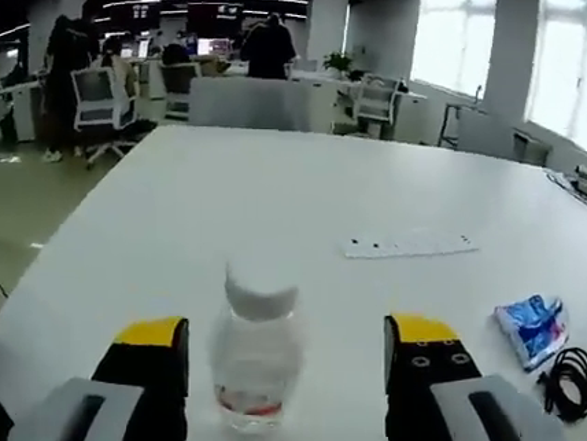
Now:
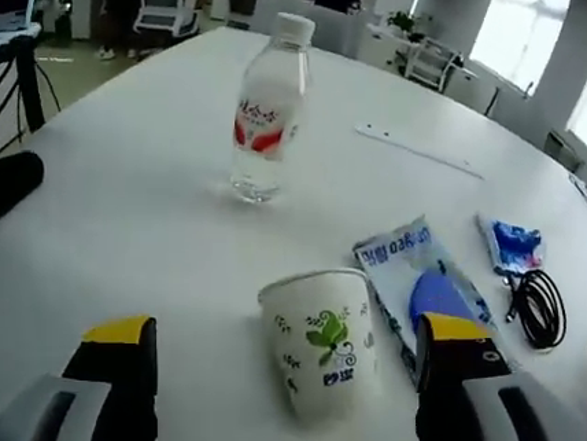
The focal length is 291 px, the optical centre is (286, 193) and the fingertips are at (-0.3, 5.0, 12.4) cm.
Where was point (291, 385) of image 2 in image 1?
out of view
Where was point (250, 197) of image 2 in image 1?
[251, 425]
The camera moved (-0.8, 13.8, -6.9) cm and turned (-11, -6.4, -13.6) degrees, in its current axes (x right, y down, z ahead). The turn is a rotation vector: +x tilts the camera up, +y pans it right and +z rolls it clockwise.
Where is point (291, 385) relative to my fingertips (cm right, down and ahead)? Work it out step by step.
Match in image 1: out of view, so can't triangulate
Depth by eye ≈ 13.7 cm
Right of the camera ≈ 0.3 cm
Down from the camera ≈ 10.8 cm
From the fingertips = (right, down, depth) − fingertips = (0.3, 10.8, 13.7) − (-0.3, 5.0, 12.4) = (0.6, 5.8, 1.3) cm
Is that point where the fingertips would close? no
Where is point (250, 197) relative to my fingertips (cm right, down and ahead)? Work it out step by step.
Match in image 1: (251, 425)
Lens distortion: too large to triangulate
Depth by eye ≈ 28.0 cm
Right of the camera = (x − centre x) × depth ÷ focal length = (250 − 286) × 28.0 ÷ 291 = -3.5 cm
Down from the camera = (y − centre y) × depth ÷ focal length = (197 − 193) × 28.0 ÷ 291 = 0.4 cm
From the fingertips = (right, down, depth) − fingertips = (-3.5, 0.4, 28.0) − (-0.3, 5.0, 12.4) = (-3.2, -4.6, 15.6) cm
Is that point where the fingertips would close? no
